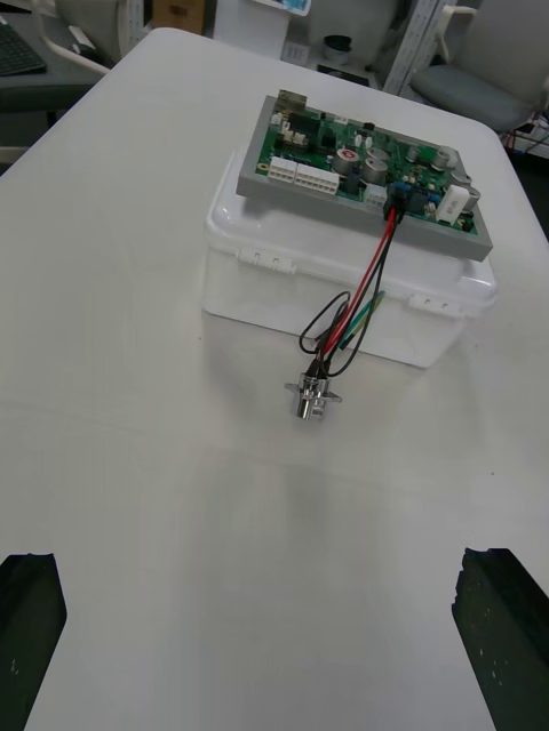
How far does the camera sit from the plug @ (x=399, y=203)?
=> 31.7 cm
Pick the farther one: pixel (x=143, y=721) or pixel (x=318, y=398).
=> pixel (x=318, y=398)
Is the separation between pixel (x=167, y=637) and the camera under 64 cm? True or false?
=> true
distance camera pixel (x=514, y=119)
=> 194.7 cm
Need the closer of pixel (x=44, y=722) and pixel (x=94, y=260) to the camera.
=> pixel (x=44, y=722)
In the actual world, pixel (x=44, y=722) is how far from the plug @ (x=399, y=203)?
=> 37.2 cm
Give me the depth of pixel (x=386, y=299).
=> 38.3 cm
